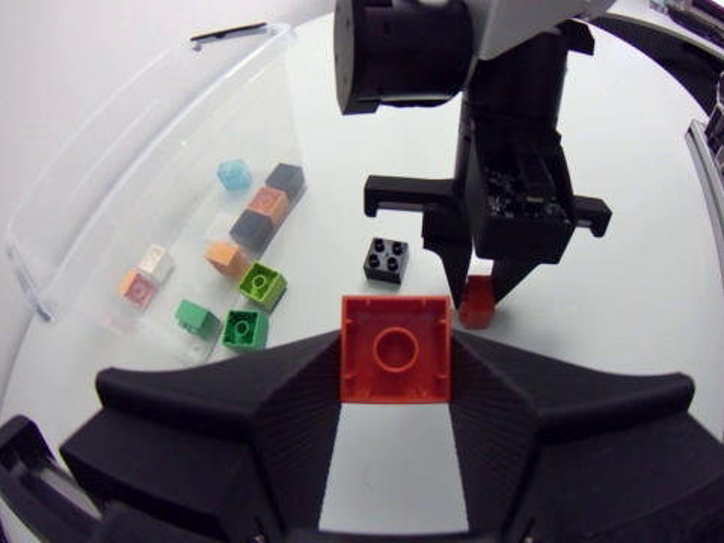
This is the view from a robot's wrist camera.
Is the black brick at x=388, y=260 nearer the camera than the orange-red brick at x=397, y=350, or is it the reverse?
The orange-red brick.
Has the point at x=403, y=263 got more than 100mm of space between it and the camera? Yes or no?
Yes.
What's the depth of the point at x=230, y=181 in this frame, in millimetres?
About 250mm.
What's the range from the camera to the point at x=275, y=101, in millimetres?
About 260mm.
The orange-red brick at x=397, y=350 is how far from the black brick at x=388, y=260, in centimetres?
About 18.6cm.
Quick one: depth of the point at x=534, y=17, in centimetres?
About 10.5cm.
